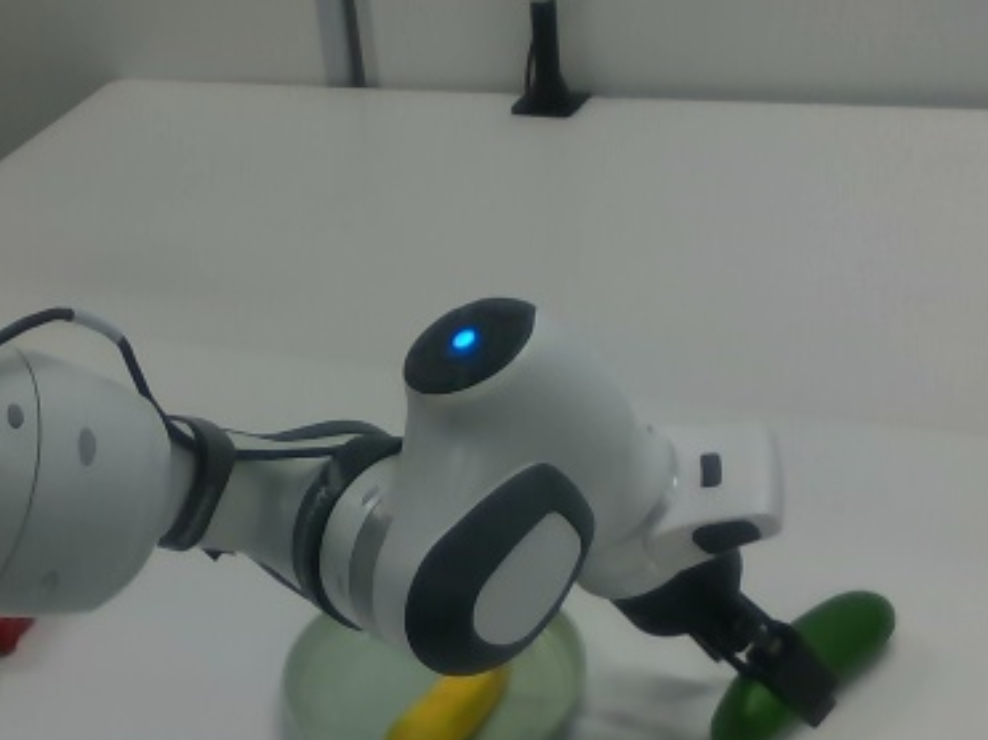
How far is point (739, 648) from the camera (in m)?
0.894
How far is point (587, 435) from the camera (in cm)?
77.4
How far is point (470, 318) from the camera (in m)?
0.779
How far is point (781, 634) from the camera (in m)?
0.866
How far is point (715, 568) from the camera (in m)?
0.864
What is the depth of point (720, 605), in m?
0.874
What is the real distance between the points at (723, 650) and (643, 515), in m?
0.138
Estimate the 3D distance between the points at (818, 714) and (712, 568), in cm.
13.2
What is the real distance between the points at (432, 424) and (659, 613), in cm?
19.8
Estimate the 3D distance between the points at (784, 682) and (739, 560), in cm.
7.0
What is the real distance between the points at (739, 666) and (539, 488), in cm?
22.4
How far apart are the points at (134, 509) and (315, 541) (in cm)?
19.3
